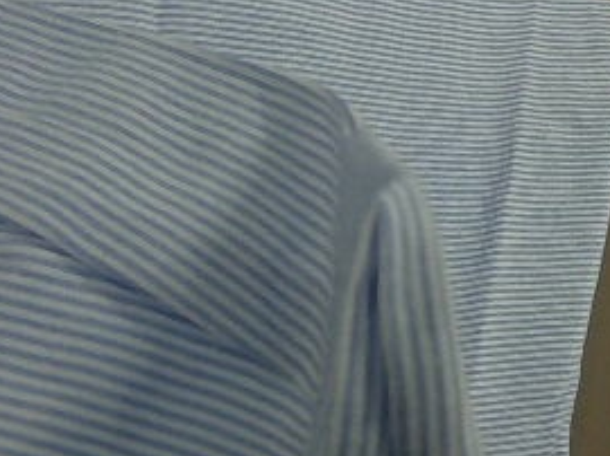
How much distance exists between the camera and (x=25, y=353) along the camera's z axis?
277mm

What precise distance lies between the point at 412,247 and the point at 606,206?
23.3cm

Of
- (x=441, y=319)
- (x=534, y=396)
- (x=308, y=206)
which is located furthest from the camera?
(x=534, y=396)

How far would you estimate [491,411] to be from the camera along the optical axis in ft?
1.137

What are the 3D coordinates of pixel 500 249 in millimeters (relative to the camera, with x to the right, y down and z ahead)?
(67, 7, 357)

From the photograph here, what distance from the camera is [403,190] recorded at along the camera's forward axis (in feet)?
0.554

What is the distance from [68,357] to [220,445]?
46 millimetres

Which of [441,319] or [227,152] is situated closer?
[441,319]

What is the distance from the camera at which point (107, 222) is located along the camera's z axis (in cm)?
28.3

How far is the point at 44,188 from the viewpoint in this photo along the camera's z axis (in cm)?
28.3

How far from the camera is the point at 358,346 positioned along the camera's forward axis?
0.167 metres

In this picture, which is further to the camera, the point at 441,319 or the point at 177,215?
the point at 177,215

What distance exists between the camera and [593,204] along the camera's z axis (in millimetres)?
377

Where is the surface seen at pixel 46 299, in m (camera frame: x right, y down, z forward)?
(-0.067, 0.018, 0.282)

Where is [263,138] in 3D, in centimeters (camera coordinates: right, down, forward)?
(-1.1, -2.4, 28.4)

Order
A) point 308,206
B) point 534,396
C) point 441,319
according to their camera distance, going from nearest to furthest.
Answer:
point 441,319
point 308,206
point 534,396

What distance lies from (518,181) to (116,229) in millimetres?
150

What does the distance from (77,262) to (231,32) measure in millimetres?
88

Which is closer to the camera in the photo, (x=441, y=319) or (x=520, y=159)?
(x=441, y=319)

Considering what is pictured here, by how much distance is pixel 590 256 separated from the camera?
14.62 inches

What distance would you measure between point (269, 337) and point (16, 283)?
67mm

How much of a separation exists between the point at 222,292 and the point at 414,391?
0.417 feet

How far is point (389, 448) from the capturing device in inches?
6.54
